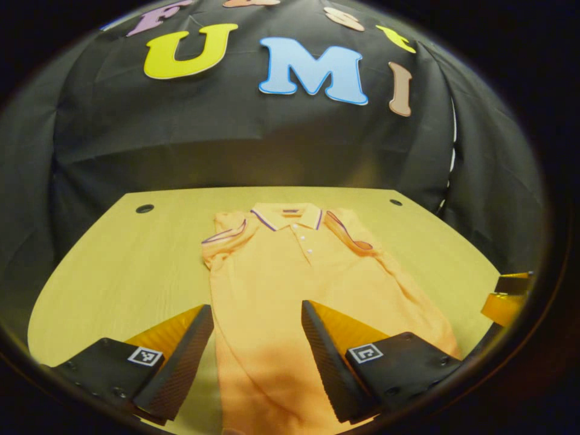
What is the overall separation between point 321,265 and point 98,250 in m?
0.470

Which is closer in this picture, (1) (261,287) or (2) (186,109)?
(1) (261,287)

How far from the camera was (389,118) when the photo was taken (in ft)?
2.072

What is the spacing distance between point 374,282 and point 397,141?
2.358ft

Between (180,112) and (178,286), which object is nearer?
(178,286)

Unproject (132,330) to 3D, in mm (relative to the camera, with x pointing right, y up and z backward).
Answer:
(-201, -174, -148)

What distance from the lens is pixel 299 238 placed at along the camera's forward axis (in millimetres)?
408

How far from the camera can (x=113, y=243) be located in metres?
0.290

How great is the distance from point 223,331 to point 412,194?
1.031 metres

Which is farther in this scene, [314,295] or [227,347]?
[314,295]

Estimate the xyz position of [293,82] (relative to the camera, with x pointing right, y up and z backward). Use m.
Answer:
(0.037, 0.505, -0.493)

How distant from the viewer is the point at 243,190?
2.058 ft

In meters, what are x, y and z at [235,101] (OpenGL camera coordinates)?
(-0.156, 0.435, -0.507)

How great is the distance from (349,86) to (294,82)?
0.206m

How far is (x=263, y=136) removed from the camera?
58.5 cm

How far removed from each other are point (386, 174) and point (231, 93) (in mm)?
723

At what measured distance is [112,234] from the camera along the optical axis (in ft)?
1.032

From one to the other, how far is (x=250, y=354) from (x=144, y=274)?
23.0 centimetres

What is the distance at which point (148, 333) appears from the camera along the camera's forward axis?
0.069 metres

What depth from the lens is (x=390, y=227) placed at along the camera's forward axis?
51.1cm

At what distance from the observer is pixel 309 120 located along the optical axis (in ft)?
1.915

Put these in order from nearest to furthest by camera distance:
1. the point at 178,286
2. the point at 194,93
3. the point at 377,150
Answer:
the point at 178,286 < the point at 194,93 < the point at 377,150

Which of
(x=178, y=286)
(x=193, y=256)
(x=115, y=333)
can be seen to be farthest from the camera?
(x=193, y=256)
